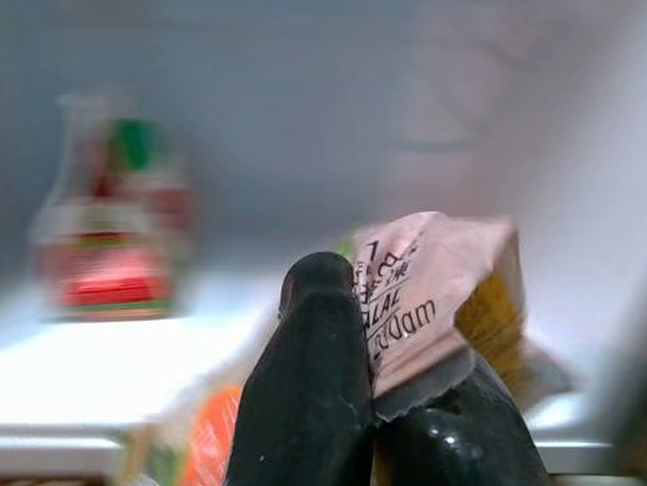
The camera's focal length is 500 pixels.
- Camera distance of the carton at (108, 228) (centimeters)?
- Roughly 26.3 cm.
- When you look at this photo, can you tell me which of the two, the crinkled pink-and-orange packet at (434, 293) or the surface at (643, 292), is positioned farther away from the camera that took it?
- The surface at (643, 292) is further away.
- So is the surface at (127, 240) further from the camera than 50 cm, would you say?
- no
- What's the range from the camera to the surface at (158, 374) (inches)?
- Its depth is about 10.0 in.
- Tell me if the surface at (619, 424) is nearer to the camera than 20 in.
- yes
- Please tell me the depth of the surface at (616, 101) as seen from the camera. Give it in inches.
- About 9.7 in from the camera.
